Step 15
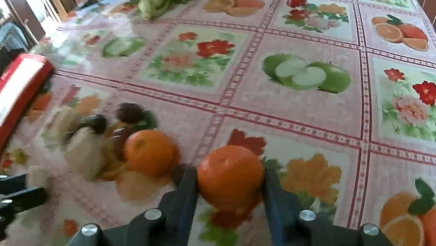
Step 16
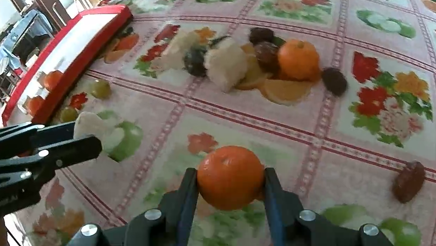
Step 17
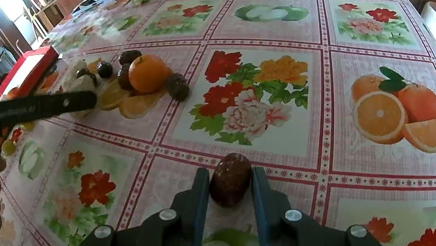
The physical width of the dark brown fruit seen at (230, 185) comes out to 0.8 inches.
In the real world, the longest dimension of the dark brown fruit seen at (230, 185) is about 1.2 inches.
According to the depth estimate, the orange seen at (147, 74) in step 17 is 6.7 inches from the camera.
